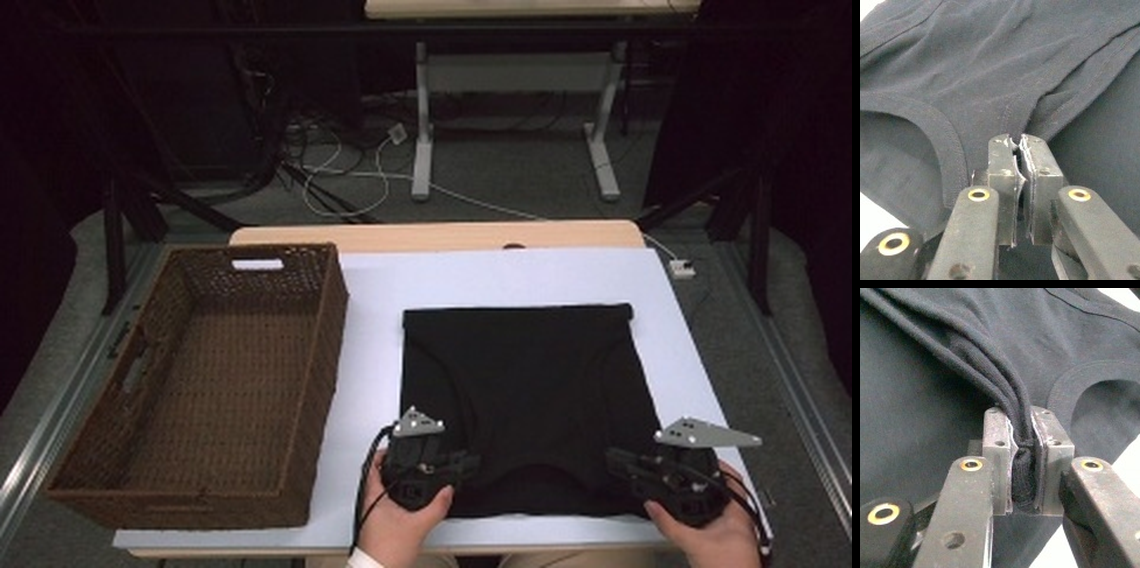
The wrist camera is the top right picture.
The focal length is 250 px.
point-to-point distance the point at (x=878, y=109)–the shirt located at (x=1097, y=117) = 15 centimeters.
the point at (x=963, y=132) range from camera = 16 centimeters.
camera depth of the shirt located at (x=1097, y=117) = 17 centimeters.
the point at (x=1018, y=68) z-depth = 19 centimeters.
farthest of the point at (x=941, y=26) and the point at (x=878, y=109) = The point at (x=941, y=26).
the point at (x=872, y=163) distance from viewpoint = 18 centimeters.
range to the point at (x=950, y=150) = 15 centimeters.
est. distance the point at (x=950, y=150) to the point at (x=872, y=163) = 6 centimeters.
